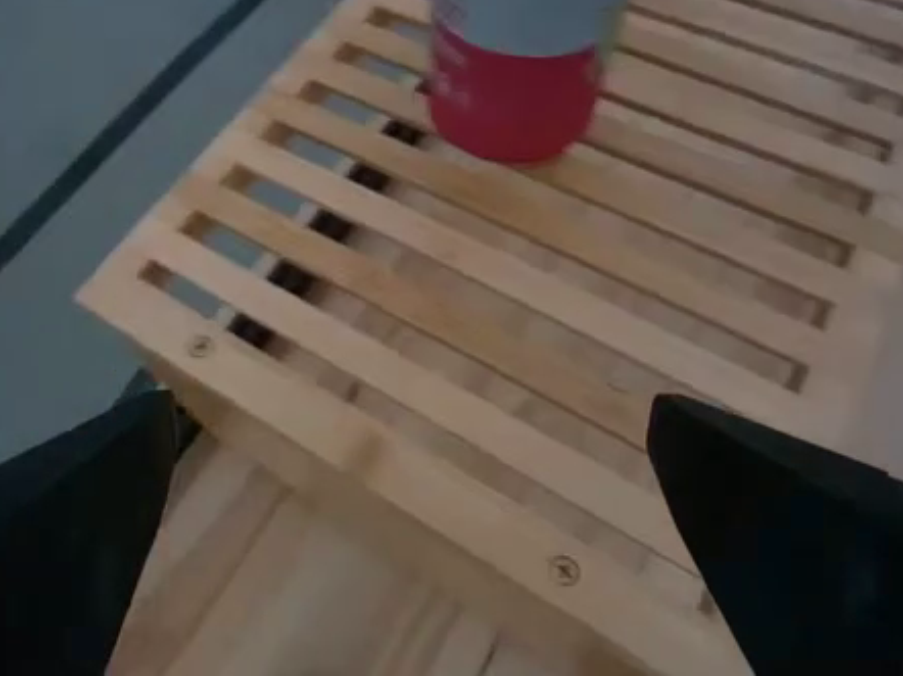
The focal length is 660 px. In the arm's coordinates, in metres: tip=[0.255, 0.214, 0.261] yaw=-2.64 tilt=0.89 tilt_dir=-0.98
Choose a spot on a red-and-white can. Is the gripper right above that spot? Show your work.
Red-and-white can: pixel (528, 43)
Spot straight below the gripper: (450, 617)
Gap right in the picture: about 0.035 m
Gap up in the picture: about 0.135 m
Picture right, in the arm's axes = (cos(yaw), sin(yaw)) = (cos(-2.64), sin(-2.64)) = (-0.877, -0.481)
Picture up, in the arm's axes = (-sin(yaw), cos(yaw)) = (0.481, -0.877)
Move = gap right * picture right + gap up * picture up = 0.035 * (-0.877, -0.481) + 0.135 * (0.481, -0.877) = (0.034, -0.135) m
Target = tip + move = (0.255, 0.214) + (0.034, -0.135) = (0.289, 0.079) m
Length of the move = sqrt(0.034^2 + (-0.135)^2) = 0.139 m
Lined up (within 0.02 m)? 0.139 >= 0.02, so no
